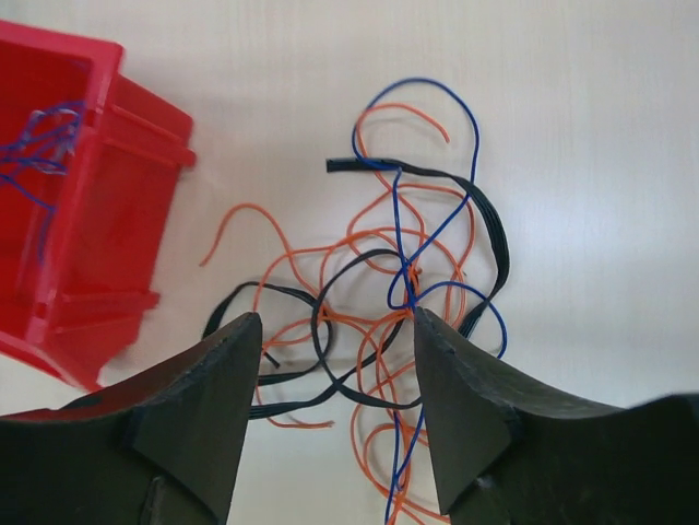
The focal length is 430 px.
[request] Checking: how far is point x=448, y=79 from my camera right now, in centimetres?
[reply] About 23.1cm.
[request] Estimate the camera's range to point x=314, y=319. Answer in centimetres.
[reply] Close to 21.7cm.
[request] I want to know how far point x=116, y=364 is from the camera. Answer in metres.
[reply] I'd estimate 0.270m.
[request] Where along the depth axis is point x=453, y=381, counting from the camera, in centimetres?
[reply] It's 9.2cm away.
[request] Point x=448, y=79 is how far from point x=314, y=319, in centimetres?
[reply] About 14.6cm apart.
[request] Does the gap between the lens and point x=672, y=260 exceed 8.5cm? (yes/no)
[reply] yes
